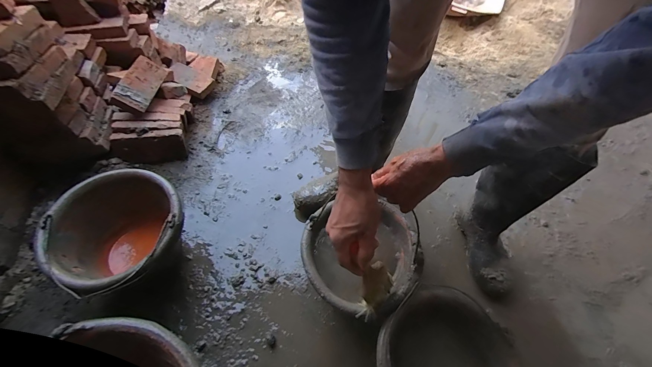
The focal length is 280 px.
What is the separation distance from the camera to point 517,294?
0.722 m

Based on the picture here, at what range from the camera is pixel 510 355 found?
0.509 m

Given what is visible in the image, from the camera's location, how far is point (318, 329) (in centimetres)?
64.7

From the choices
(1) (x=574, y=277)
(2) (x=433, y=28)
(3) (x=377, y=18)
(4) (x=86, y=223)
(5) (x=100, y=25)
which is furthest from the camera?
(5) (x=100, y=25)

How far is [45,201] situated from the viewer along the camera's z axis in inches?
31.43

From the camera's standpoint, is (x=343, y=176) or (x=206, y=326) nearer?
(x=343, y=176)

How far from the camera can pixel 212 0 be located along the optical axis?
2.262m

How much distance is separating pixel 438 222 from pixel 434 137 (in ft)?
1.281

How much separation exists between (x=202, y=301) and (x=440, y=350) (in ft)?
1.770

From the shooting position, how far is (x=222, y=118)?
106.2 centimetres

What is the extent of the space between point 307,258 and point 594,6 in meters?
0.581

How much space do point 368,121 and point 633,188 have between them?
1.133 metres

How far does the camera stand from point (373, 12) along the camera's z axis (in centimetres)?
31.6

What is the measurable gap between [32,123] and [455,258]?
1.140 meters

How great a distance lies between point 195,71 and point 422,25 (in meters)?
0.955

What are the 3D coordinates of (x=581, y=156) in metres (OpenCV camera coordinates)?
(0.447, -0.047, 0.488)

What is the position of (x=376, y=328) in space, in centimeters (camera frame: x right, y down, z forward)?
(11.7, 33.6, 64.6)

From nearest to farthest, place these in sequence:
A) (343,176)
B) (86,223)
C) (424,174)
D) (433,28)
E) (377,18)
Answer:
(377,18) < (343,176) < (424,174) < (433,28) < (86,223)

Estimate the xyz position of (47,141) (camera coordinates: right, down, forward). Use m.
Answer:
(-0.723, -0.108, 0.723)

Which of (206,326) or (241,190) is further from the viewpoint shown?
(241,190)

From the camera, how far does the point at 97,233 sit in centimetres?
62.9

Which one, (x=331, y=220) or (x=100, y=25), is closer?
(x=331, y=220)

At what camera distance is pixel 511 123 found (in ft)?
1.141
